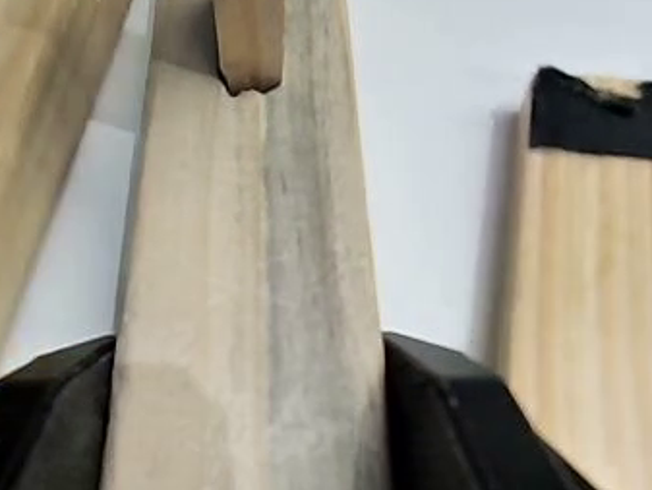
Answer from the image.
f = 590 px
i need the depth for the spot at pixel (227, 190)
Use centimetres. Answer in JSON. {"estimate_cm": 10.4}
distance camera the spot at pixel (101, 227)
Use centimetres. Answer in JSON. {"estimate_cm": 11.5}
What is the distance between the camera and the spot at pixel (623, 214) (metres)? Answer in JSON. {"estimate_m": 0.110}
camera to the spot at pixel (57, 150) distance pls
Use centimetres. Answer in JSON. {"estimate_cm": 11.4}
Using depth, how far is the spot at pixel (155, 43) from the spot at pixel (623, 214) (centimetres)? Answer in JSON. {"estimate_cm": 9.3}
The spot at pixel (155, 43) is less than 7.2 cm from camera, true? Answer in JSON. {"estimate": false}
